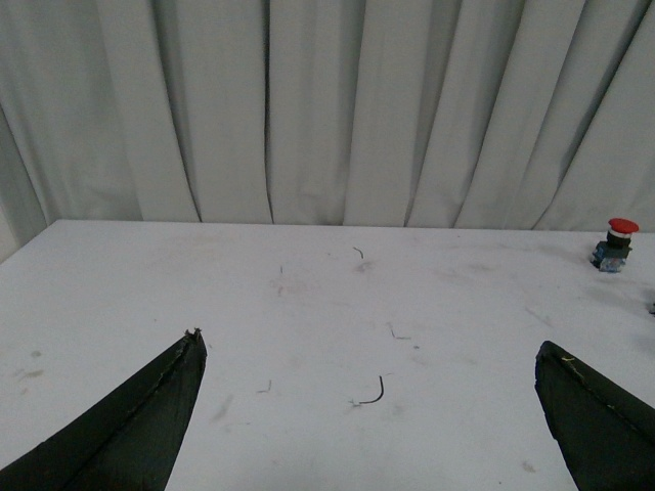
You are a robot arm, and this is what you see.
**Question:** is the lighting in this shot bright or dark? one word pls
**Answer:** Bright

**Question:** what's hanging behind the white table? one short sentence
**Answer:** A pale grey curtain hangs behind the table.

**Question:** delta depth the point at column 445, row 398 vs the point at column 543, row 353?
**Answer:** 12.0 in.

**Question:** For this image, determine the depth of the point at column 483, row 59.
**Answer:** 21.4 in.

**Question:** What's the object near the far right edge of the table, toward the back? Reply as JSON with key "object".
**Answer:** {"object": "red push button switch"}

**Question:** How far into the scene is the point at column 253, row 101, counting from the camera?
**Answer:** 22.4 in.

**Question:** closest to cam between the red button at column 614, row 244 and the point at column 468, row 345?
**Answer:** The point at column 468, row 345.

